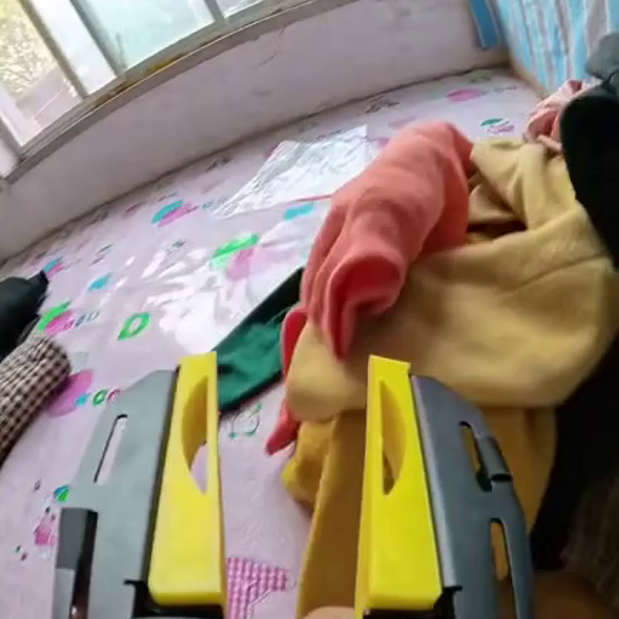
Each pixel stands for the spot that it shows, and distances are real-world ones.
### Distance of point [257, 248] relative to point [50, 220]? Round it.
2.1 metres

